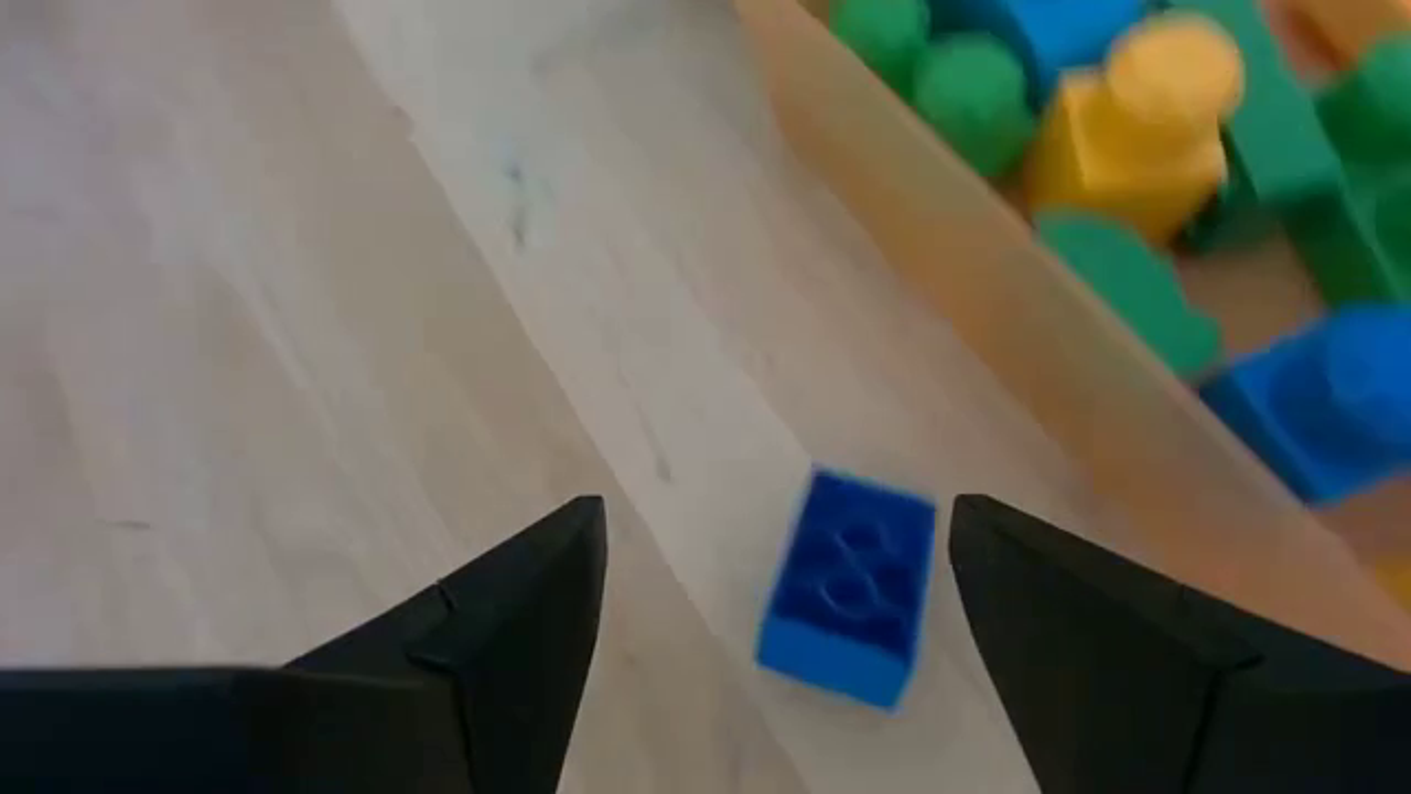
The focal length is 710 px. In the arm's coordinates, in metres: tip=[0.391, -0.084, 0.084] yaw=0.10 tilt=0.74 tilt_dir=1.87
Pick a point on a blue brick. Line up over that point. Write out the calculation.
Blue brick: pixel (841, 629)
Spot straight below the gripper: (798, 566)
Offset right in the picture ~ 0.008 m
Offset up in the picture ~ -0.014 m
Picture right, in the arm's axes = (cos(yaw), sin(yaw)) = (cos(0.10), sin(0.10)) = (0.995, 0.100)
Picture up, in the arm's axes = (-sin(yaw), cos(yaw)) = (-0.100, 0.995)
Move = offset right * picture right + offset up * picture up = 0.008 * (0.995, 0.100) + (-0.014) * (-0.100, 0.995) = (0.009, -0.013) m
New position = tip + move = (0.391, -0.084) + (0.009, -0.013) = (0.400, -0.097) m
Length of the move = sqrt(0.009**2 + (-0.013)**2) = 0.016 m
Lined up already (within 0.02 m)? 0.016 < 0.02, so yes
